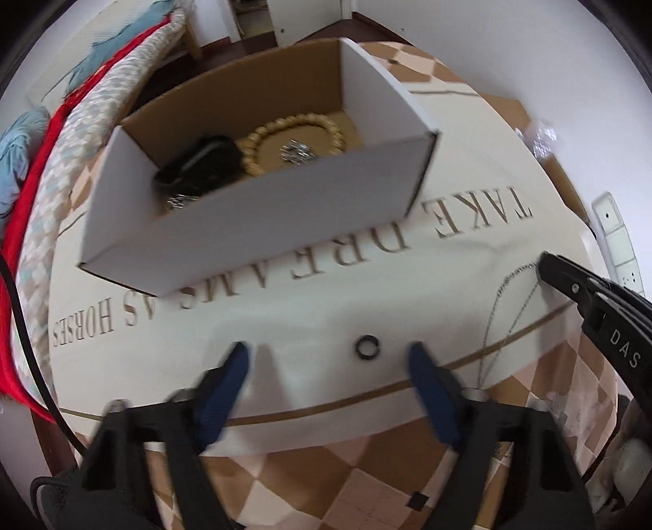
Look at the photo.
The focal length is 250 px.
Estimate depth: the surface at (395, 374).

about 0.12 meters

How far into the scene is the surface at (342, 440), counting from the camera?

about 0.11 meters

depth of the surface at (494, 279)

about 0.13 meters

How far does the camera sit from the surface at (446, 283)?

about 0.13 meters

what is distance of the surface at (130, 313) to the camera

about 0.14 meters

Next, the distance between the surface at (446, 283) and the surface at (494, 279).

about 0.04 meters

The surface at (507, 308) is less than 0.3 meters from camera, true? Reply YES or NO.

YES

